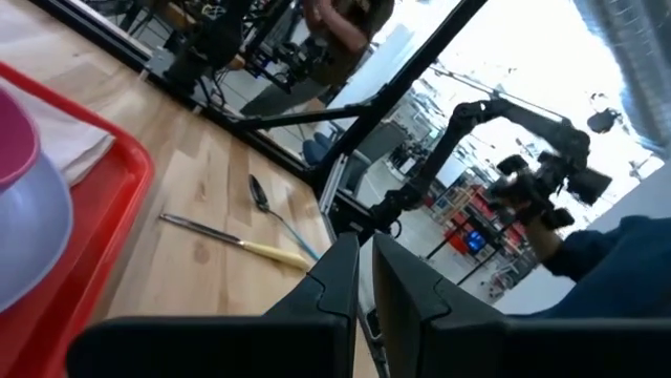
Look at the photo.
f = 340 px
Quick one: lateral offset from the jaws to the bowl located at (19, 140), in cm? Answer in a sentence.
The left/right gap between the gripper fingers and the bowl located at (19, 140) measures 20.6 cm to the left.

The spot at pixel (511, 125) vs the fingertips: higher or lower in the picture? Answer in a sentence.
The spot at pixel (511, 125) is higher in the picture.

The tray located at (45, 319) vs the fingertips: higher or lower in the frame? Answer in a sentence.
The tray located at (45, 319) is lower in the frame.

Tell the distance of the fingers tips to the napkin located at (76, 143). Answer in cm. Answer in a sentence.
The distance separating the napkin located at (76, 143) from the fingertips is 37.0 cm.

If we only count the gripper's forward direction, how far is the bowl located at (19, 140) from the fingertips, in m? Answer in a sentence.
The remaining forward travel before the fingers are even with the bowl located at (19, 140) is 0.107 m.

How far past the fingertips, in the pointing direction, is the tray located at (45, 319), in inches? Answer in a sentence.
Along where the gripper points, the separation between its tips and the tray located at (45, 319) is 3.0 in.

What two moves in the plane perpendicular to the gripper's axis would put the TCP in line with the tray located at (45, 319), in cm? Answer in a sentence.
Move the gripper 19.7 cm to the left and 9.5 cm down.

